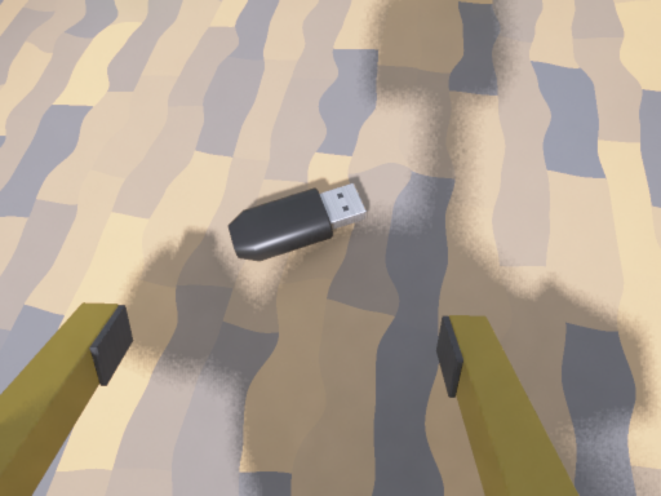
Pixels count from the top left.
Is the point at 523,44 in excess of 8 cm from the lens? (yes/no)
yes

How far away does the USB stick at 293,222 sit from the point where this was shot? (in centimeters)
14.3

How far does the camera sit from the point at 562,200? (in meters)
0.151

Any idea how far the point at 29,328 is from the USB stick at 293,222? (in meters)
0.088

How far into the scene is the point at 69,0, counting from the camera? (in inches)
9.1

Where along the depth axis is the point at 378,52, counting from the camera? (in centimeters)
19.4

